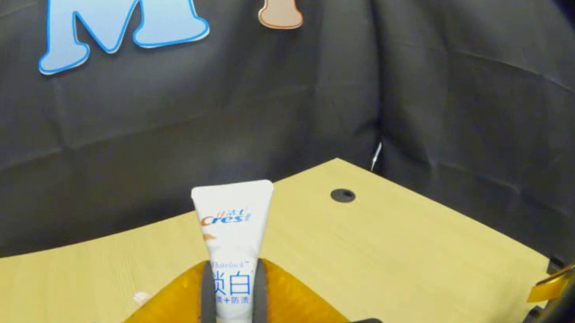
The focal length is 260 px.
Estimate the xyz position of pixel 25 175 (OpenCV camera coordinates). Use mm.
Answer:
(-574, 42, 330)

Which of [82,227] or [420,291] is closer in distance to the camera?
[420,291]

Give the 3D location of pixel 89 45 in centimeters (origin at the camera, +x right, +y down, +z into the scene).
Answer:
(-42.3, -30.0, 37.3)

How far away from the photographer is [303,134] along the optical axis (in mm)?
829

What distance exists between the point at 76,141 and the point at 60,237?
295 millimetres

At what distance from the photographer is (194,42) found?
1.740 feet

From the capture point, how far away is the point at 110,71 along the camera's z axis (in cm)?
42.4

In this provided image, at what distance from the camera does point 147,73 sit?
1.582ft

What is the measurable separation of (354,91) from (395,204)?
494mm

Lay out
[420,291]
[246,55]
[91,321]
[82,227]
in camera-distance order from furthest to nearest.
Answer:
1. [246,55]
2. [82,227]
3. [420,291]
4. [91,321]

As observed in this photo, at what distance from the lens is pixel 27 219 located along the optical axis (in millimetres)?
341

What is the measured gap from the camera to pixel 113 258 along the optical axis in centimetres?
37.5

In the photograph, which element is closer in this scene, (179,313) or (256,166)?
(179,313)

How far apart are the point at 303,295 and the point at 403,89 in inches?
35.74

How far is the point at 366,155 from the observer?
1005mm

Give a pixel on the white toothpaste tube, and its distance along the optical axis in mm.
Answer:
(232, 239), 129 mm

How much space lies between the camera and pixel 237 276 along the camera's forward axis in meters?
0.116

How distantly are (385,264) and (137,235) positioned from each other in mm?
507
